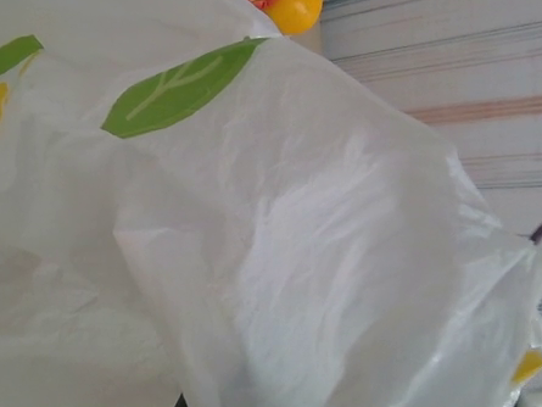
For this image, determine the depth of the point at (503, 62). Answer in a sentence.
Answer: Seen from the camera, the point at (503, 62) lies at a depth of 29.0 inches.
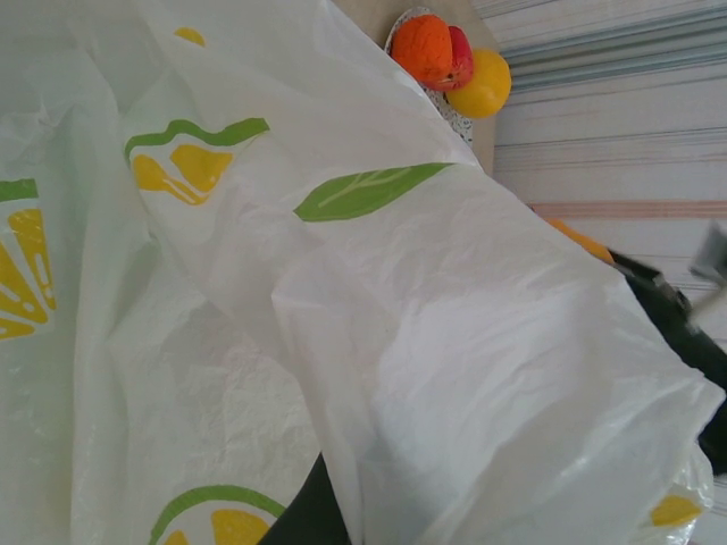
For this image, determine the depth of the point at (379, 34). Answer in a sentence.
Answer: Seen from the camera, the point at (379, 34) lies at a depth of 17.0 inches.
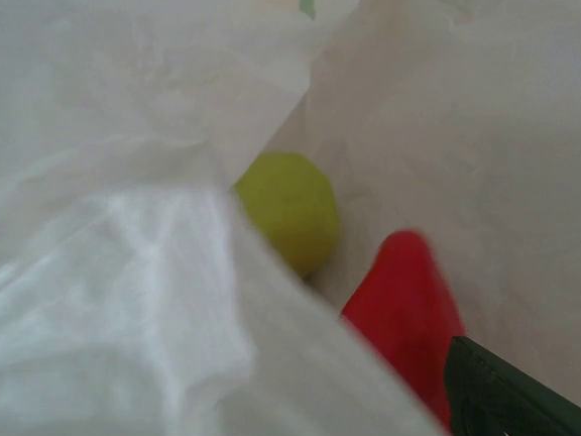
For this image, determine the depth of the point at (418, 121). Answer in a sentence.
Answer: Seen from the camera, the point at (418, 121) lies at a depth of 7.7 inches.
